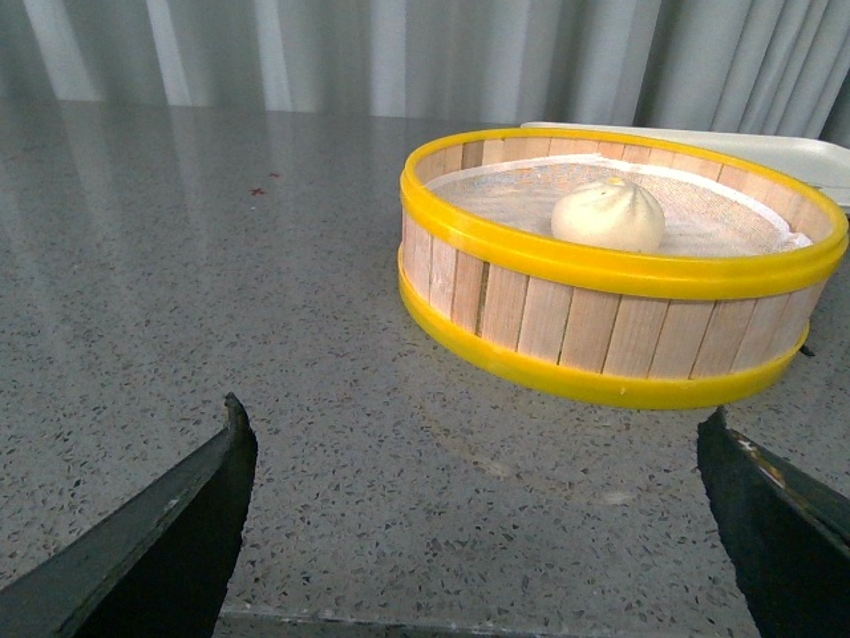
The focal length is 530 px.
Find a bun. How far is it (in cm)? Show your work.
Position in the image: (608, 214)
Edge pixels: (555, 203), (664, 221)
Size in pixels = √((664 - 555)² + (221 - 203)²) = 110 px
True size ≈ 5.6 cm
Distance = focal length × true size / size in pixels = 530 × 5.6 / 110 = 27.0 cm
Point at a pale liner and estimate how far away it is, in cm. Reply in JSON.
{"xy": [505, 201], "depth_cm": 35.2}
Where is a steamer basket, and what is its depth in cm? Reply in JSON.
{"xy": [586, 327], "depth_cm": 20.7}
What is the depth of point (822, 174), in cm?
59.7
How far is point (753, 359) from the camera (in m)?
0.220
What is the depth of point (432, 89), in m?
0.742
